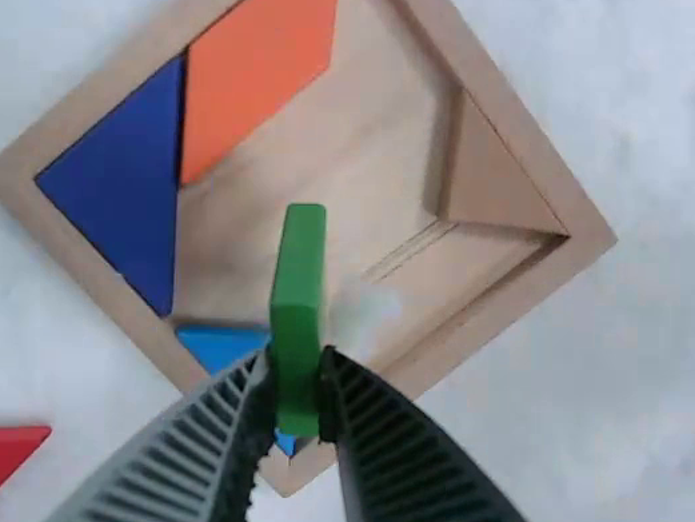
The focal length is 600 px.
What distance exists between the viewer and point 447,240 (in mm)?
174

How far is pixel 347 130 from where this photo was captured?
0.543 feet

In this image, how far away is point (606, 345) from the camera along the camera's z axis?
18.6 centimetres

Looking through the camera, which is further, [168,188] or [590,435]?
[590,435]

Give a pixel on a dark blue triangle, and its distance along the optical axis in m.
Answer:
(124,183), 0.155 m

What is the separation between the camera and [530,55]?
0.556 ft

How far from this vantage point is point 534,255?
17.7 centimetres

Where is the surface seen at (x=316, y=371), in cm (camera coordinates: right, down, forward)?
(-0.6, 2.2, 11.9)

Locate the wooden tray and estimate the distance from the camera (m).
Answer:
(506, 310), 0.178 m

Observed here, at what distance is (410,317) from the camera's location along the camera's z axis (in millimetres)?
176

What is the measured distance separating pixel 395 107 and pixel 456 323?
64 mm

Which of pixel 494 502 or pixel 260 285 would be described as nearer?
pixel 494 502

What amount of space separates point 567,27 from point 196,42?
10.0 cm

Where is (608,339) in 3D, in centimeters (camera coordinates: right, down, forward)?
(7.8, 2.4, 18.5)

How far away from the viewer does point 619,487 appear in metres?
0.195

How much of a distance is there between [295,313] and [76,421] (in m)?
0.098

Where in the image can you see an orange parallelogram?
(256, 56)

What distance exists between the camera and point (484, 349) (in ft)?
0.598

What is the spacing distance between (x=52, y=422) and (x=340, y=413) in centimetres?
10.9
